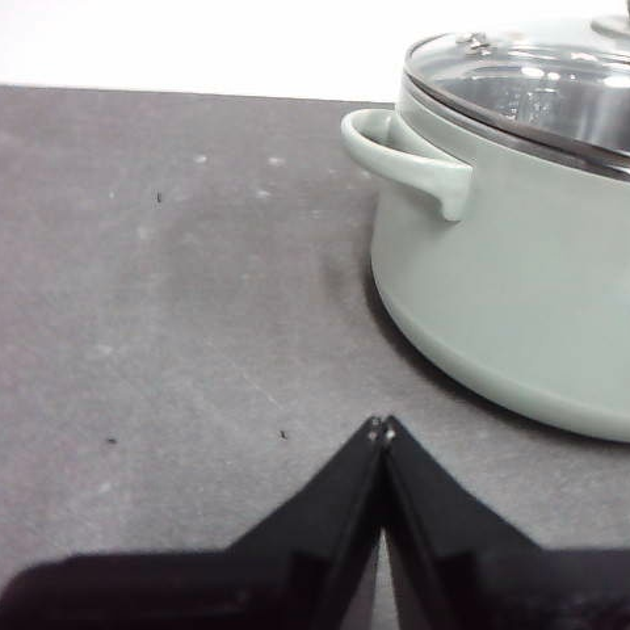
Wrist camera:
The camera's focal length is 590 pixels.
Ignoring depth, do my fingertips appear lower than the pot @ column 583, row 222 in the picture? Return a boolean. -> True
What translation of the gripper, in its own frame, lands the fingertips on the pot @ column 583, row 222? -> Right by 7.3 centimetres / up by 2.8 centimetres / forward by 9.9 centimetres
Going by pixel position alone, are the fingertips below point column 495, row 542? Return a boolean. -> False
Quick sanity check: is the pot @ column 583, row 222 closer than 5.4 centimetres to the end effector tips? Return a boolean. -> False
